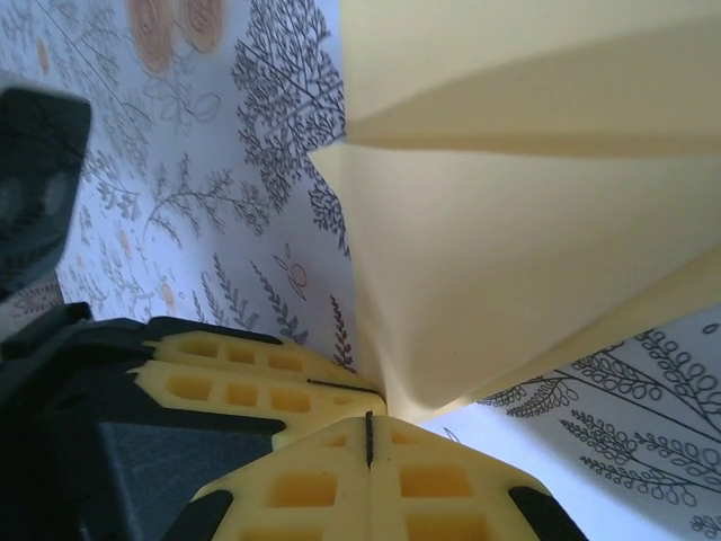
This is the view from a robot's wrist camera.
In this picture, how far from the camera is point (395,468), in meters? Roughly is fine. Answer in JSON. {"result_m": 0.07}
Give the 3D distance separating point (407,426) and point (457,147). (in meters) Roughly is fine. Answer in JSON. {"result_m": 0.05}
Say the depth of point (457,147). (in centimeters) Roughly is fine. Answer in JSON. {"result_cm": 9}
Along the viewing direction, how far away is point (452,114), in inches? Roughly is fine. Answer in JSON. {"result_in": 3}
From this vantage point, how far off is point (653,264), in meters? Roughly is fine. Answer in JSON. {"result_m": 0.07}
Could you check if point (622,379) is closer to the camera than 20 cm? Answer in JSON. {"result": true}
